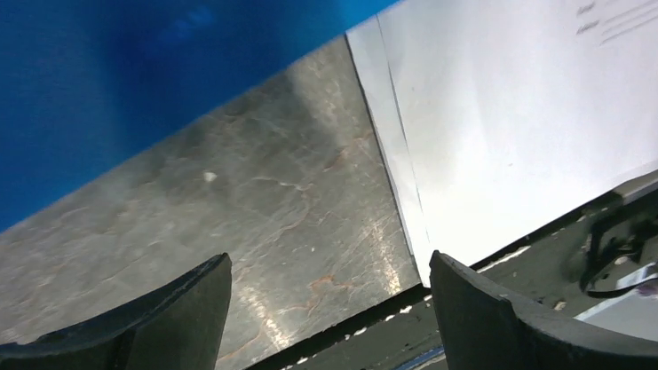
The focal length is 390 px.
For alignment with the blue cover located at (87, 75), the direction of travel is left.
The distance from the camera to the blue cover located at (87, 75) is 130 millimeters.
